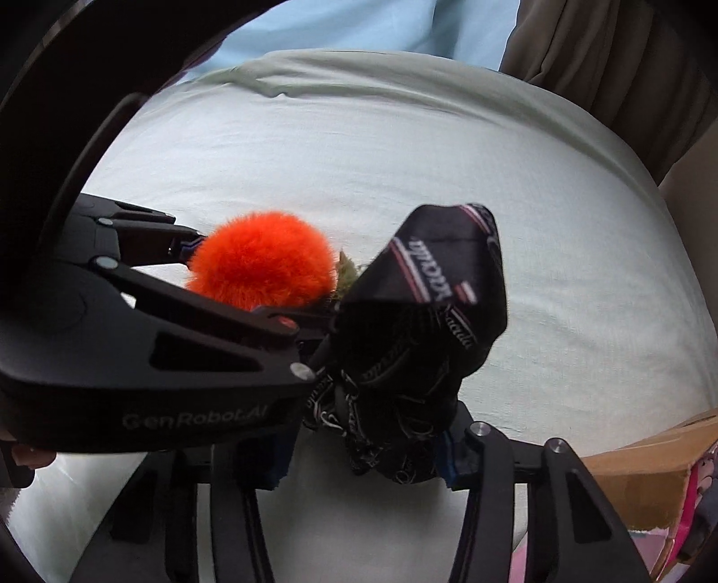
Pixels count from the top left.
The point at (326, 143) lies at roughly 0.22 meters from the camera.
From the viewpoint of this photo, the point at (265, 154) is 0.22 meters away.
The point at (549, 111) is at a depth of 0.26 meters.
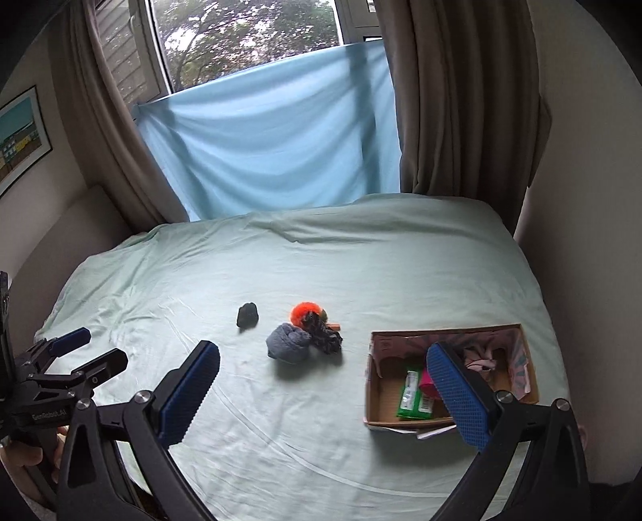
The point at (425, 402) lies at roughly 0.39 meters from the camera.
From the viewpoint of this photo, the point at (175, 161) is 1.06 meters away.
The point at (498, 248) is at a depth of 0.61 meters.
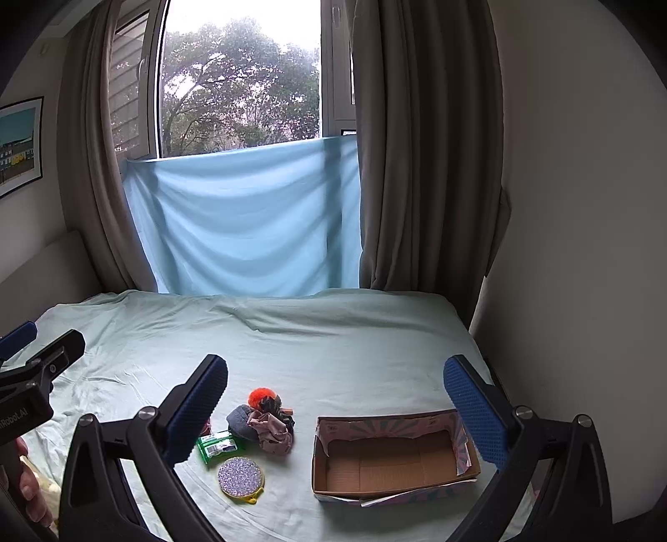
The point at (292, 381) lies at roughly 0.68 meters from the camera.
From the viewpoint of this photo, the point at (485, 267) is 0.91 meters away.
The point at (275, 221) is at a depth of 1.12 meters.
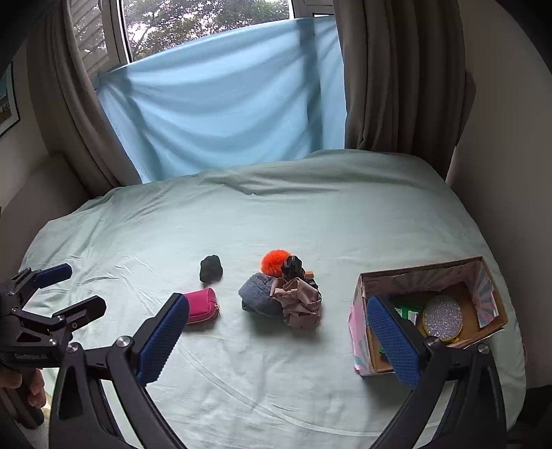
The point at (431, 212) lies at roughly 0.53 meters from the camera.
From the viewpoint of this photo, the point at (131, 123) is 0.85 meters away.
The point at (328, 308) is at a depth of 0.41 meters.
